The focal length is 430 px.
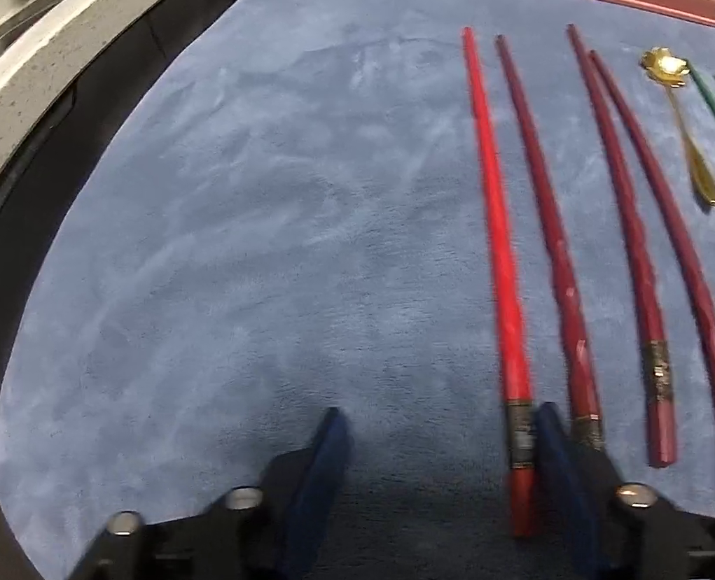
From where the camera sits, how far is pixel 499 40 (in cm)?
20.0

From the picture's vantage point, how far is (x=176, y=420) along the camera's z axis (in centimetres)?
13.3

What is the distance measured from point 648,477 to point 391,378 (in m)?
0.085

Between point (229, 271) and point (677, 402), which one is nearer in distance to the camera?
point (677, 402)

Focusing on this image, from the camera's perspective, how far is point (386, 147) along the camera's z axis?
171 millimetres

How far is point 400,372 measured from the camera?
0.418ft

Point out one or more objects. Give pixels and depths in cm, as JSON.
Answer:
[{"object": "desk", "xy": [225, 196], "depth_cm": 17.4}]

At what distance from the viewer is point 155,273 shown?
163 millimetres

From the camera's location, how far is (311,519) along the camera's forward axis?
82 millimetres

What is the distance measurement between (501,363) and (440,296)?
2.9cm

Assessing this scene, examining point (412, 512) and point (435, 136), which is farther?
point (435, 136)

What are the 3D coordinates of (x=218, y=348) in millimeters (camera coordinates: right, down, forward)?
(-48, 19, 142)

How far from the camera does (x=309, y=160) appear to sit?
0.175 meters

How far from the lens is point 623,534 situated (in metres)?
0.057

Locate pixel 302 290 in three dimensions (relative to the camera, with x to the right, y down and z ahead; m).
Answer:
(-0.019, 0.000, 0.146)

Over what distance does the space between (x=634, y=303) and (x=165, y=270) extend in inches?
6.89

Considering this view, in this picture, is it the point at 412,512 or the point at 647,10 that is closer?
the point at 412,512

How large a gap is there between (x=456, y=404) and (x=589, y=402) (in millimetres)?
40
